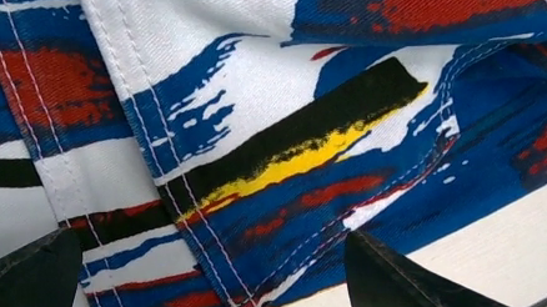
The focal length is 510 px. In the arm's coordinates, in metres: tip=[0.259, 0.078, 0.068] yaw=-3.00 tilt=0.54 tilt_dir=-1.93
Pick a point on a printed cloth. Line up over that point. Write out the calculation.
Printed cloth: pixel (210, 77)
Where the gripper would land: (209, 208)
Gap right in the image ≈ 0.000 m
Gap up in the image ≈ 0.044 m
Image right, in the arm's axes = (cos(yaw), sin(yaw)) = (cos(-3.00), sin(-3.00)) = (-0.990, -0.141)
Image up, in the arm's axes = (-sin(yaw), cos(yaw)) = (0.141, -0.990)
Move = gap right × image right + gap up × image up = 0.000 × (-0.990, -0.141) + 0.044 × (0.141, -0.990) = (0.006, -0.044) m
Target = tip + move = (0.259, 0.078) + (0.006, -0.044) = (0.265, 0.034) m
Length of the move = √(0.006² + (-0.044)²) = 0.044 m
Already lined up (within 0.02 m)? 0.044 ≥ 0.02, so no
